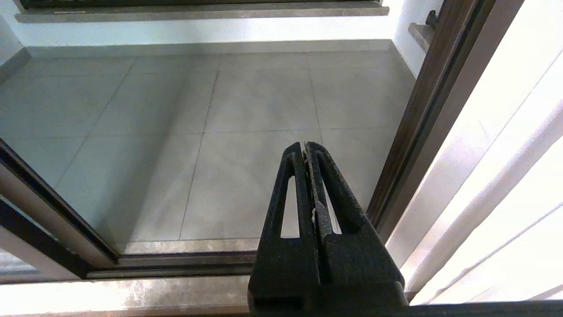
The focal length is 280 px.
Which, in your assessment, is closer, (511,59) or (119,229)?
(511,59)

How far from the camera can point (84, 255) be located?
926mm

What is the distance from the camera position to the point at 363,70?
1652mm

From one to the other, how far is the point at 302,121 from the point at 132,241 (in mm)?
898

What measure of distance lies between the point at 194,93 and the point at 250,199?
775 millimetres

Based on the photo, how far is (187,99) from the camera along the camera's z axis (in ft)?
5.046

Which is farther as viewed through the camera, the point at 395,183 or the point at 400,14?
the point at 400,14

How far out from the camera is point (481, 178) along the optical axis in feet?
1.260

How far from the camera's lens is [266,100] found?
1519mm

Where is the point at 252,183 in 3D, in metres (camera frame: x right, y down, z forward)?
(-0.120, 0.101, 1.187)

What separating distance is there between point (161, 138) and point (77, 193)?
413 millimetres

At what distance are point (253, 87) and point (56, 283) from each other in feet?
3.954

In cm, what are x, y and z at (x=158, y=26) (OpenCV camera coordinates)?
(-80.7, -87.4, 184.1)

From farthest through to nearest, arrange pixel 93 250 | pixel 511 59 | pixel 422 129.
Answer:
pixel 93 250
pixel 422 129
pixel 511 59

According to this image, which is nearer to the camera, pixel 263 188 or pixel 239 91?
pixel 263 188

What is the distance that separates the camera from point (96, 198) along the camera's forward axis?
116.5 centimetres

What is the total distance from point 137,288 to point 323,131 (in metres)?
0.974

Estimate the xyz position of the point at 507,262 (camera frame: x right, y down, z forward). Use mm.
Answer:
(302, 137, 370)

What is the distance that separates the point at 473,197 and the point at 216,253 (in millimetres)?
815

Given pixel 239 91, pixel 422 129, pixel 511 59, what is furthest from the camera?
pixel 239 91

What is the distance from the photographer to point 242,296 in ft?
2.829

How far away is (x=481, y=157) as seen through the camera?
0.368 meters

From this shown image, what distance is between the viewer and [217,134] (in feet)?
4.495
